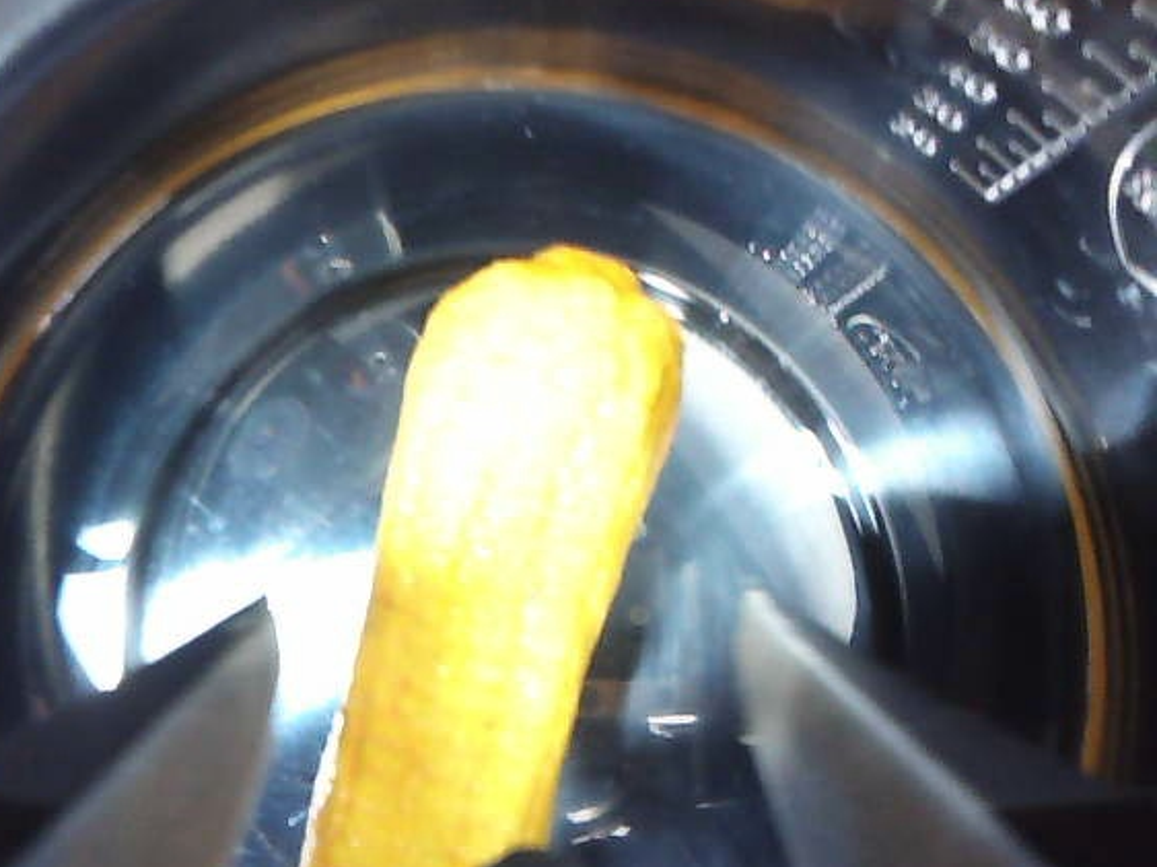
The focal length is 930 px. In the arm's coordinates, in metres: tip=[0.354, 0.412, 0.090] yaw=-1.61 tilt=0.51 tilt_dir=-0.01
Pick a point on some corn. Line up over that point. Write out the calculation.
Corn: pixel (521, 622)
Spot straight below the gripper: (513, 611)
Error right in the image ≈ 0.001 m
Error up in the image ≈ -0.001 m
Image right, in the arm's axes = (cos(yaw), sin(yaw)) = (cos(-1.61), sin(-1.61)) = (-0.039, -0.999)
Image up, in the arm's axes = (-sin(yaw), cos(yaw)) = (0.999, -0.039)
Move = error right × image right + error up × image up = 0.001 × (-0.039, -0.999) + (-0.001) × (0.999, -0.039) = (-0.001, -0.001) m
Goal = tip + move = (0.354, 0.412) + (-0.001, -0.001) = (0.353, 0.411) m
Length of the move = √((-0.001)² + (-0.001)²) = 0.001 m
Already lined up (within 0.02 m)? 0.001 < 0.02, so yes
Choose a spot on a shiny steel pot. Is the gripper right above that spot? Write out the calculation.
Shiny steel pot: pixel (44, 188)
Spot straight below the gripper: (513, 611)
Error right in the image ≈ -0.065 m
Error up in the image ≈ 0.056 m
Image right, in the arm's axes = (cos(yaw), sin(yaw)) = (cos(-1.61), sin(-1.61)) = (-0.039, -0.999)
Image up, in the arm's axes = (-sin(yaw), cos(yaw)) = (0.999, -0.039)
Move = error right × image right + error up × image up = -0.065 × (-0.039, -0.999) + 0.056 × (0.999, -0.039) = (0.058, 0.063) m
Goal = tip + move = (0.354, 0.412) + (0.058, 0.063) = (0.412, 0.475) m
Length of the move = √(0.058² + 0.063²) = 0.086 m
Lined up (within 0.02 m)? 0.086 ≥ 0.02, so no
